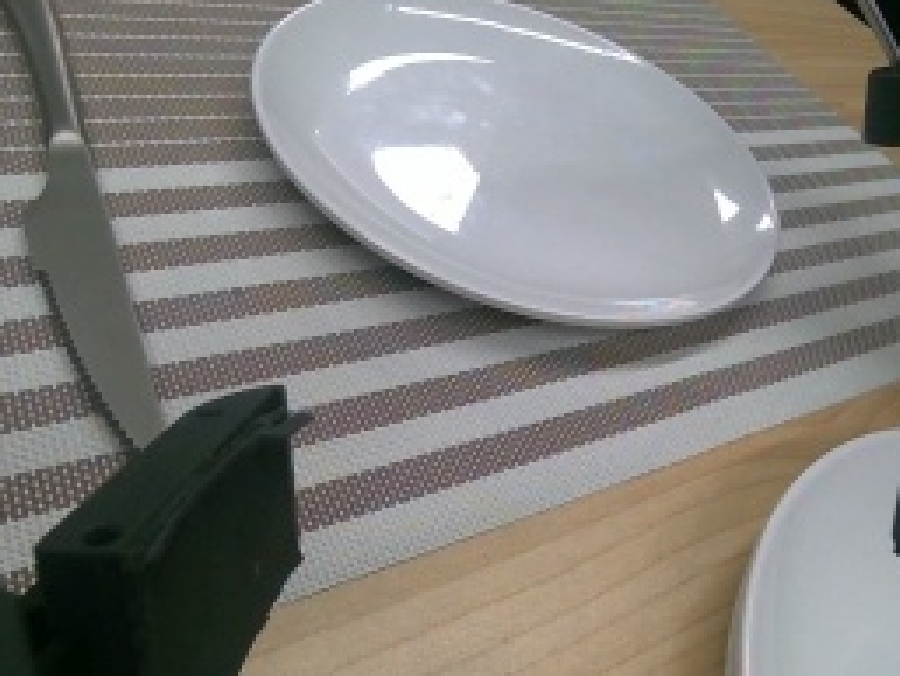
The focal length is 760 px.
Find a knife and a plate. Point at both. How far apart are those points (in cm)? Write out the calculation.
Knife: at (68, 232), depth ≈ 20.3 cm
Plate: at (502, 148), depth ≈ 29.3 cm
Gap across the image ≈ 12.6 cm
Depth gap = 29.3 − 20.3 = 9.0 cm
Straight-line distance = √(gap across the image² + depth gap²) = √(12.6² + 9.0²) = 15.5 cm
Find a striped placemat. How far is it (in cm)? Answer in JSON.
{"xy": [492, 411], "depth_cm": 21.3}
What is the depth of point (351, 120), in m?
0.27
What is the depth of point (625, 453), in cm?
21.9
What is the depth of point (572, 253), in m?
0.26
